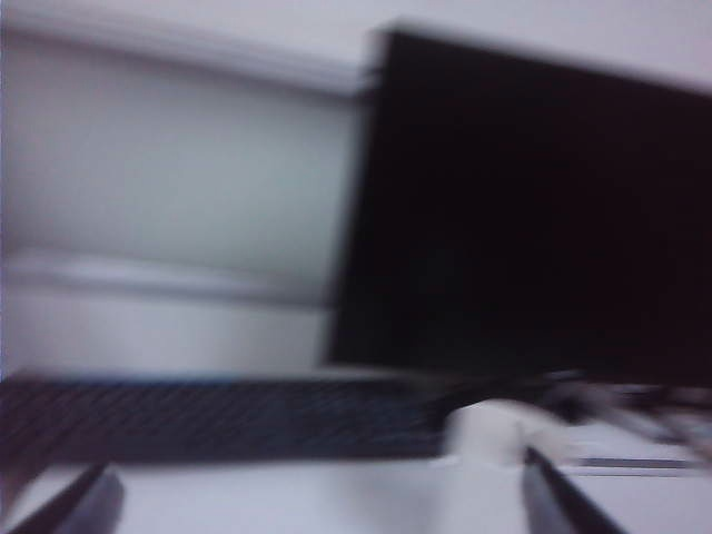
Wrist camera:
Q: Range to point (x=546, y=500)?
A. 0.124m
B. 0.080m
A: B. 0.080m
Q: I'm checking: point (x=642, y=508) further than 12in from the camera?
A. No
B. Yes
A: B. Yes
